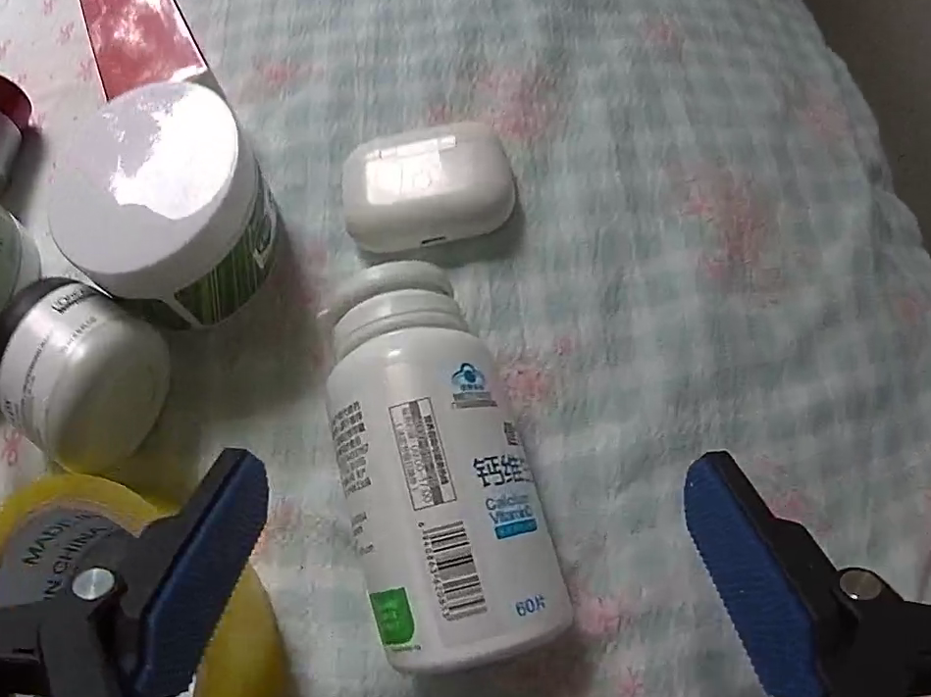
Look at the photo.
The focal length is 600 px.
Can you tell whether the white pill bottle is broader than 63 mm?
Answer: no
